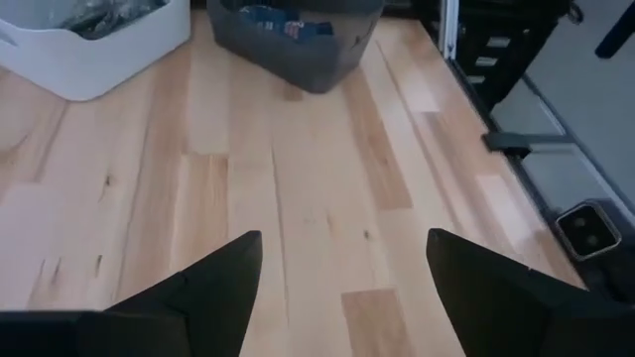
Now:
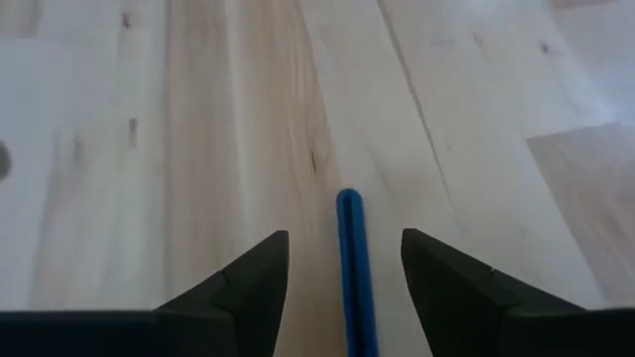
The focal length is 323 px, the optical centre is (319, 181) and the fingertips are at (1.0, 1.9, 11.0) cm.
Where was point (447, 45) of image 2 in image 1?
[311, 222]
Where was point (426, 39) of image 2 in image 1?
[299, 216]
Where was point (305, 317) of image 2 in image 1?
out of view
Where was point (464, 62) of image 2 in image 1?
[318, 237]
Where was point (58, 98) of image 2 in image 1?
[47, 234]
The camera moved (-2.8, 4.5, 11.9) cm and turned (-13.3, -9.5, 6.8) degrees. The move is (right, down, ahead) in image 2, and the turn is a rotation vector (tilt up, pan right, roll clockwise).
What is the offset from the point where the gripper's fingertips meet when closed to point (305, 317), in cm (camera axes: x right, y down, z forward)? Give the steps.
In image 1: out of view, so can't triangulate
Depth by eye ≈ 12.3 cm
Right of the camera = (x − centre x) × depth ÷ focal length = (305 − 319) × 12.3 ÷ 323 = -0.5 cm
Down from the camera = (y − centre y) × depth ÷ focal length = (317 − 181) × 12.3 ÷ 323 = 5.2 cm
Offset = (right, down, depth) − fingertips = (-0.5, 5.2, 12.3) − (1.0, 1.9, 11.0) = (-1.5, 3.3, 1.3) cm
Would the fingertips close on that exact spot? no
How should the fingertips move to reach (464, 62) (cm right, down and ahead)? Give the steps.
In image 1: (318, 237)
Lens distortion: small
Corrected for the turn = (318, 237) rotated by (13.3, 9.5, -6.8) degrees = (374, 158)
Shift in y = 158 − 62 = 96 px
Pixels from centre = 158 − 181 = -23 px
Depth = (focal length × move down − pixels from centre × move ahead) ÷ shift = (323 × 4.5 − (-23) × 11.9) ÷ 96 = (1453.5 − (-273.7)) ÷ 96 = 1727.2 ÷ 96 = 18.0 cm
Right of the camera = (x − centre x) × depth ÷ focal length = (464 − 319) × 18.0 ÷ 323 = 8.1 cm
Down from the camera = (y − centre y) × depth ÷ focal length = (62 − 181) × 18.0 ÷ 323 = -6.6 cm
Offset = (right, down, depth) − fingertips = (8.1, -6.6, 18.0) − (1.0, 1.9, 11.0) = (7.1, -8.5, 7.0) cm
Would the fingertips close on that exact spot? no
